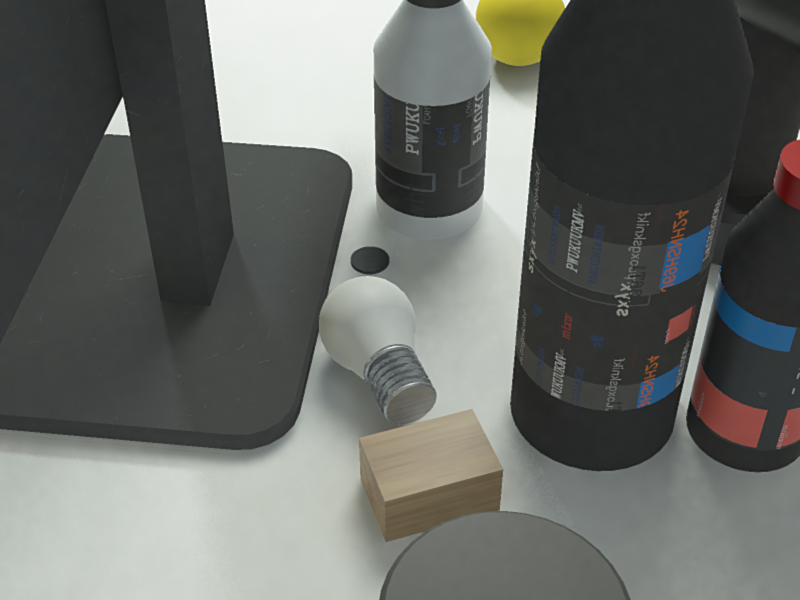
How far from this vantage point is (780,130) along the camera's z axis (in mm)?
604

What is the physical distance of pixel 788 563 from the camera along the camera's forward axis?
50.8 centimetres

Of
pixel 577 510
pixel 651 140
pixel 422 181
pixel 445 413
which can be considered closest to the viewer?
pixel 651 140

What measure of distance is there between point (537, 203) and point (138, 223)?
0.863 ft

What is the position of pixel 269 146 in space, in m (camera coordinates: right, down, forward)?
(-0.075, -0.088, 0.704)

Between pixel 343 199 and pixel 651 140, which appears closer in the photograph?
pixel 651 140

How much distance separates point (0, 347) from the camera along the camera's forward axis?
1.925 feet

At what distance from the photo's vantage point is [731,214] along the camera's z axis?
62.0 centimetres

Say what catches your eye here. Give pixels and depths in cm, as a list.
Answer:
- coin [369,260]: 64.4 cm
- block [429,473]: 50.8 cm

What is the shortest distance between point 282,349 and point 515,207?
16.9cm

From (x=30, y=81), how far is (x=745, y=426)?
1.049 feet

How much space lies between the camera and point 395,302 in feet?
1.851

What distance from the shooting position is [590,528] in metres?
0.521

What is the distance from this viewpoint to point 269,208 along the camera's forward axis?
2.176ft

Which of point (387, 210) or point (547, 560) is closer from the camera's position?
point (547, 560)

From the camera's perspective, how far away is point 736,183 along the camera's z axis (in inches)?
24.62

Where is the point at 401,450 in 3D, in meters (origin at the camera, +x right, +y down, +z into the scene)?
(0.001, 0.063, 0.517)

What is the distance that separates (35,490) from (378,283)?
177 mm
